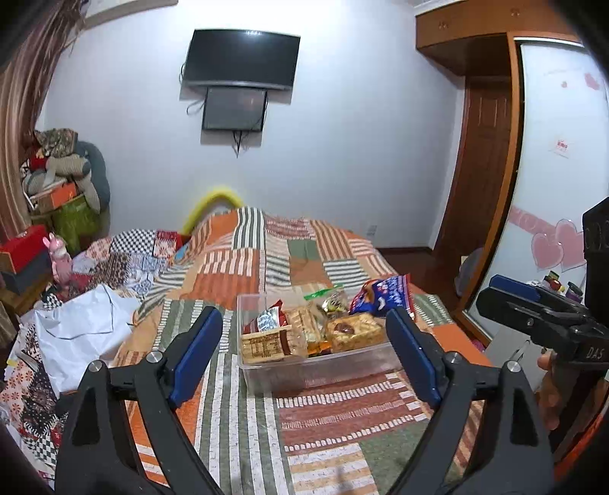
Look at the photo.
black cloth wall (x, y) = Not in view.
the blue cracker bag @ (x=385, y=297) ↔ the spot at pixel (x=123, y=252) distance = 40 in.
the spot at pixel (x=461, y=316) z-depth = 49 in.
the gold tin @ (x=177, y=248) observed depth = Not in frame.
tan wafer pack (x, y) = (x=266, y=344)
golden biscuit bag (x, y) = (x=356, y=331)
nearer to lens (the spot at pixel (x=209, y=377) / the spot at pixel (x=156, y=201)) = The spot at pixel (x=209, y=377).
